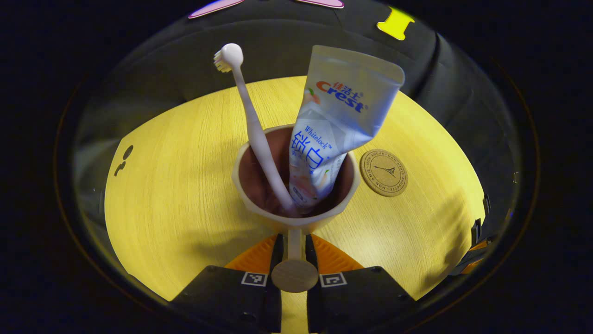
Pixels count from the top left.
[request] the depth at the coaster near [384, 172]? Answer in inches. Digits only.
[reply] 8.1
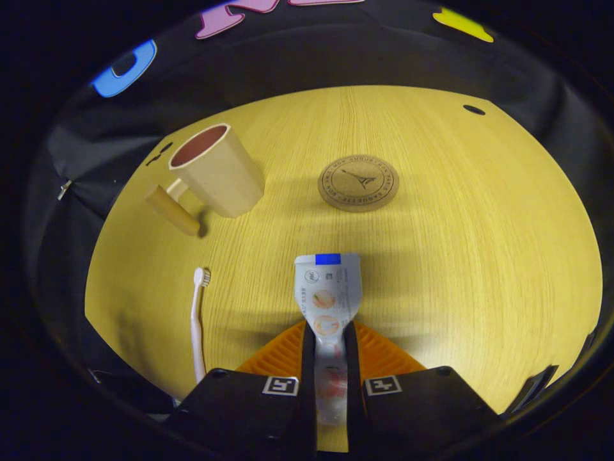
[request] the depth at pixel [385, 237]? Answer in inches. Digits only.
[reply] 6.5
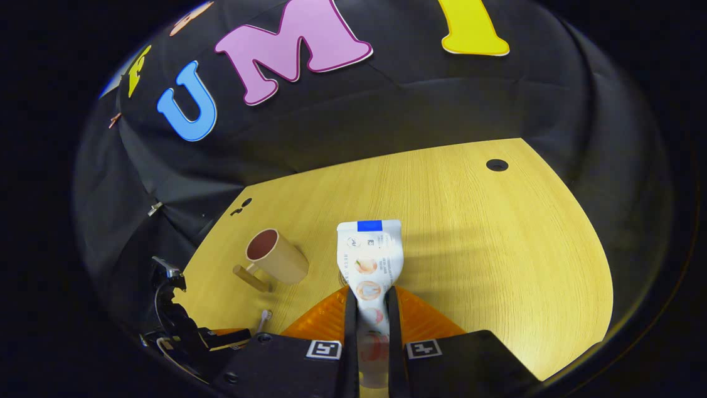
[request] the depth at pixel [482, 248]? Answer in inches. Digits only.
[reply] 9.1
